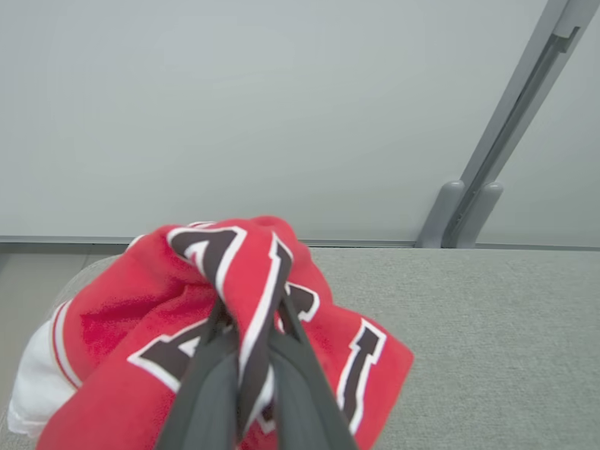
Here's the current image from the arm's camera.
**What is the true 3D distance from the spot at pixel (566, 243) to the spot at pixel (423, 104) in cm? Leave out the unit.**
50.1

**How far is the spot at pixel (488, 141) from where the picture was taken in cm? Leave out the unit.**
65.6

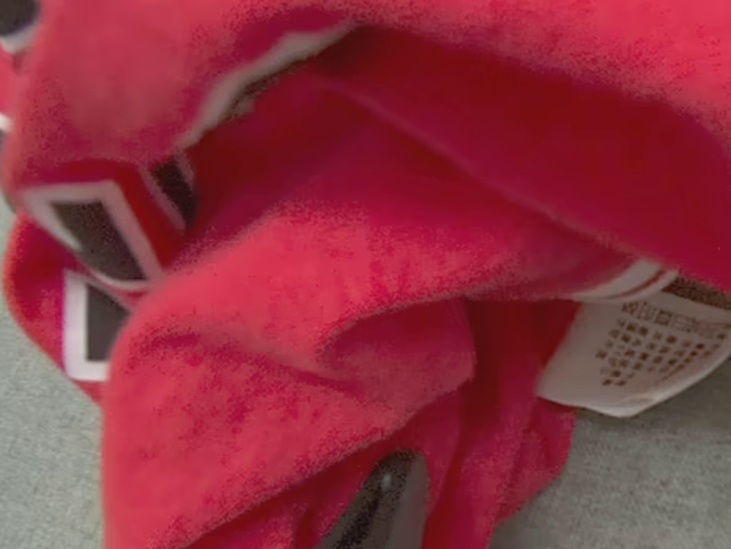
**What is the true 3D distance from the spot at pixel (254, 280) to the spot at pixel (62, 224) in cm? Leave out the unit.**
2.8

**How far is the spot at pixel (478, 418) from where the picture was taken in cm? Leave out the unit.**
11.3

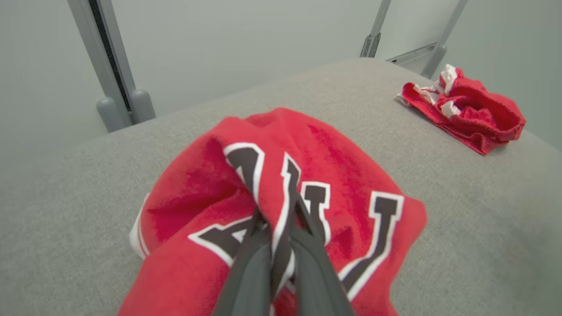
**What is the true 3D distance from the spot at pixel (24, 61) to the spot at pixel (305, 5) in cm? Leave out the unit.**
66.7

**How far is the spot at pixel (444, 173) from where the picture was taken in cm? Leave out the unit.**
32.3

